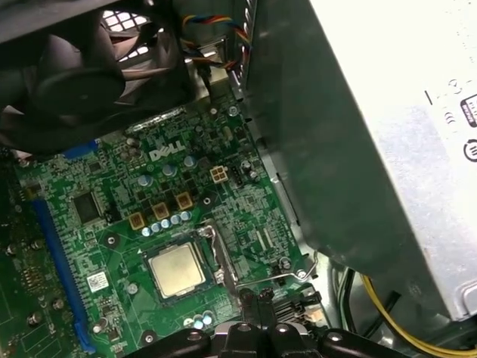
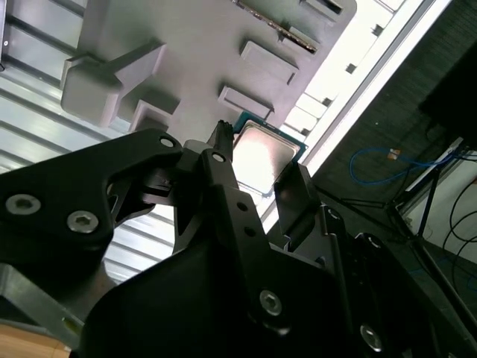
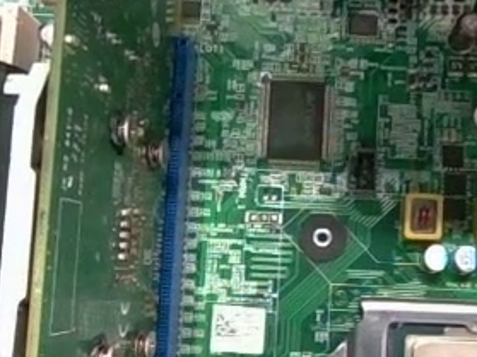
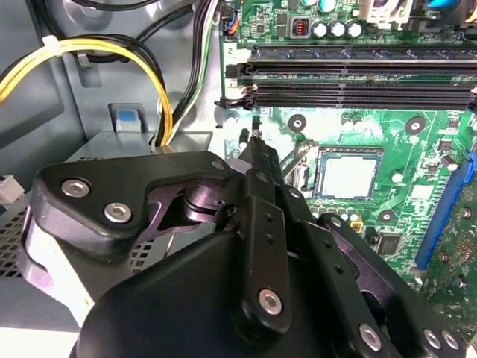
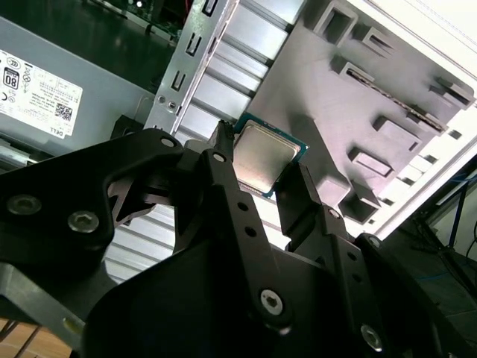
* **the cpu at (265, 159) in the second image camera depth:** 6 in.
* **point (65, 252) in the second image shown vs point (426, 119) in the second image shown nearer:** Point (65, 252) in the second image shown.
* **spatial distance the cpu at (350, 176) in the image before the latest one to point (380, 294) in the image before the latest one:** 5 in.
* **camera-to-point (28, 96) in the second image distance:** 13 in.
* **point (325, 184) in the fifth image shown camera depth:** 9 in.
